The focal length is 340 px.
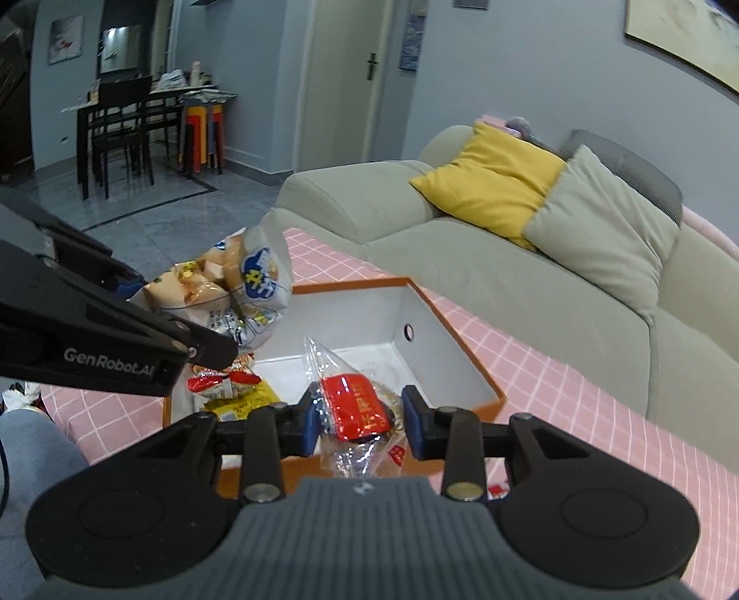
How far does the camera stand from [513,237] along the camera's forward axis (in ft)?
2.841

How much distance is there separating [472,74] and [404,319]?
1.299 meters

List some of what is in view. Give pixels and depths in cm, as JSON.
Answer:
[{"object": "box", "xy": [462, 346], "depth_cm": 35.7}, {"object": "red label", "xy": [356, 406], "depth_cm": 11.8}]

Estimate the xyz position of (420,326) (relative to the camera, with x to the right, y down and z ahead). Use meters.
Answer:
(0.069, 0.018, 0.434)

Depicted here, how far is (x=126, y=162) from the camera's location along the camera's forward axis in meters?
2.542

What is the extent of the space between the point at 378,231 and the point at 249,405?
23.69 inches

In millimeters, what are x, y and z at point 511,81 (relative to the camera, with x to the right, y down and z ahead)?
(590, -931, 1071)

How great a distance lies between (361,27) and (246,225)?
1.826 m

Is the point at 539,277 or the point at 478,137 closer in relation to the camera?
the point at 539,277

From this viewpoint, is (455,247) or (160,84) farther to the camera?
(160,84)

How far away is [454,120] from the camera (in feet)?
4.322

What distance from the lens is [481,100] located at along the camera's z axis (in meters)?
1.197

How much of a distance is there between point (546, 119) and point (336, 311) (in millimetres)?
1223

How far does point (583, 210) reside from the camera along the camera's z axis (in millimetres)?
777

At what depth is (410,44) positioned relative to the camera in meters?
2.065

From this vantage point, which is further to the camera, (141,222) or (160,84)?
(160,84)

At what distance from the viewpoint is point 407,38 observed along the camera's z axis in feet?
6.750

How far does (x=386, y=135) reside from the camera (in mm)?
2646
